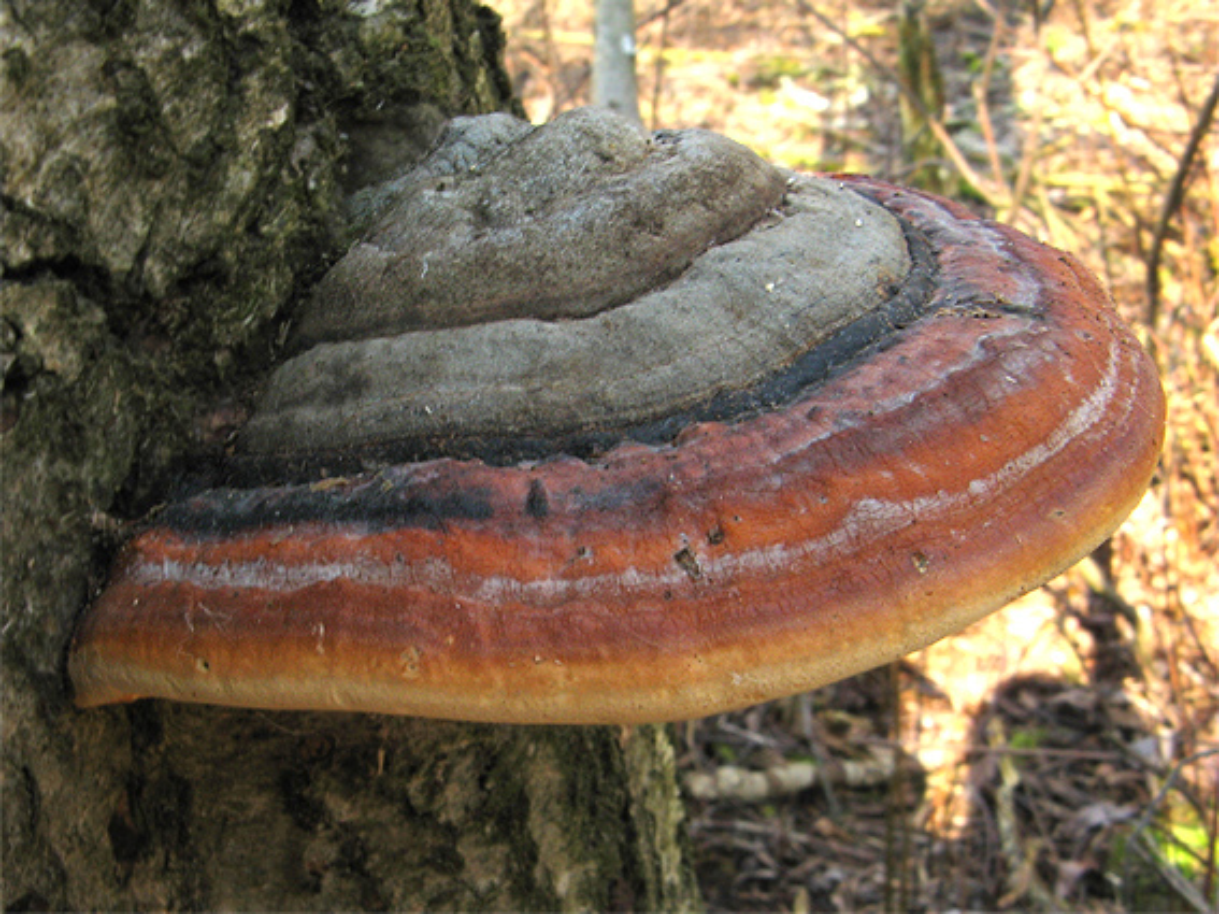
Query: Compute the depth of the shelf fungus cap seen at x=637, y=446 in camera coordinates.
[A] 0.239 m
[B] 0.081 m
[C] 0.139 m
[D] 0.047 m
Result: A
